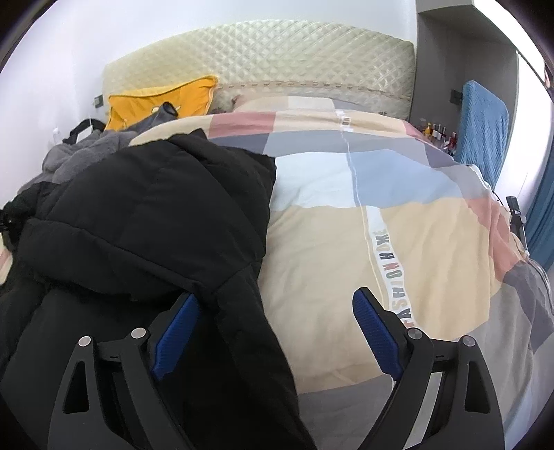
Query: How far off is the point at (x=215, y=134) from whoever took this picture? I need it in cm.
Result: 53.2 centimetres.
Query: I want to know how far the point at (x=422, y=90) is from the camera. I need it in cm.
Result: 73.5 centimetres.
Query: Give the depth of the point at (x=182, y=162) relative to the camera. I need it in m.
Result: 0.166 metres.
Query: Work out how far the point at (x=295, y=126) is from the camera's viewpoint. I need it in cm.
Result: 53.7 centimetres.
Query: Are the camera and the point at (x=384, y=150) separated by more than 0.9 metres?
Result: No.
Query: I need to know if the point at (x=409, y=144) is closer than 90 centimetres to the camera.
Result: Yes.
